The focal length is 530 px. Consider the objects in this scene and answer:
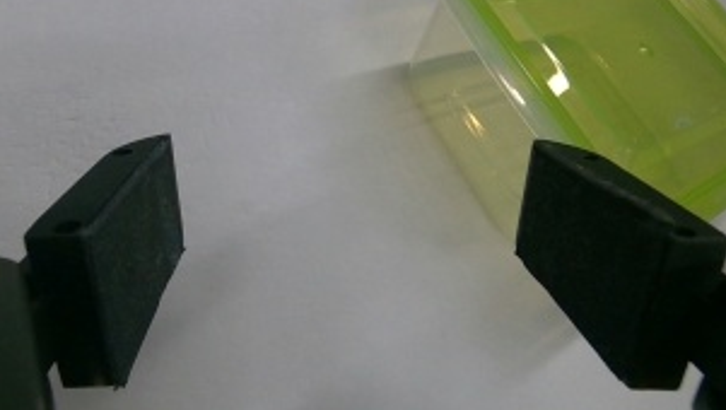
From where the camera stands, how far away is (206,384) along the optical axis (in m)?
0.118

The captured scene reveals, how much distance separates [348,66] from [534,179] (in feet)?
0.341

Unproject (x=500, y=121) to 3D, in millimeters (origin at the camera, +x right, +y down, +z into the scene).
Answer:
(46, -28, 182)

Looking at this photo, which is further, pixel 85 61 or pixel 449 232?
pixel 449 232

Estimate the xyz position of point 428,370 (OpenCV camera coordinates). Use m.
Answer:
(0.017, 0.045, 0.147)

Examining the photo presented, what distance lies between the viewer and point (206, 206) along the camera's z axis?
0.453ft

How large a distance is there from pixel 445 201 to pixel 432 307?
39 millimetres

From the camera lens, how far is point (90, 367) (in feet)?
0.233

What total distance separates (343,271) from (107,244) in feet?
0.279

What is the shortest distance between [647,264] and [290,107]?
0.117m

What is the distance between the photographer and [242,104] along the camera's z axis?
15.9cm

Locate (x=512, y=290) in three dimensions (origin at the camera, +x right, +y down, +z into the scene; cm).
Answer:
(4.8, 2.8, 17.6)

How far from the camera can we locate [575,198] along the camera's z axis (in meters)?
0.094

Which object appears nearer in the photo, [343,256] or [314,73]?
[343,256]

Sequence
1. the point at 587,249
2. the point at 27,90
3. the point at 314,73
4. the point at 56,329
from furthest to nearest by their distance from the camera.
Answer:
the point at 314,73 > the point at 27,90 > the point at 587,249 > the point at 56,329

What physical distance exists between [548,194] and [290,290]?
0.070 m

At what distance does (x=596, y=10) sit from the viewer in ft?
0.775

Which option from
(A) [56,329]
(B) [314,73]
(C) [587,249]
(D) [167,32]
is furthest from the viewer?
(B) [314,73]

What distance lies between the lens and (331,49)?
190 millimetres

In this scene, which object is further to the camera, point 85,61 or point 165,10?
point 165,10

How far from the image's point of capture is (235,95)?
0.523ft

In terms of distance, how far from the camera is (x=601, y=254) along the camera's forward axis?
87mm

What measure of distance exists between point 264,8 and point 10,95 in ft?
0.297
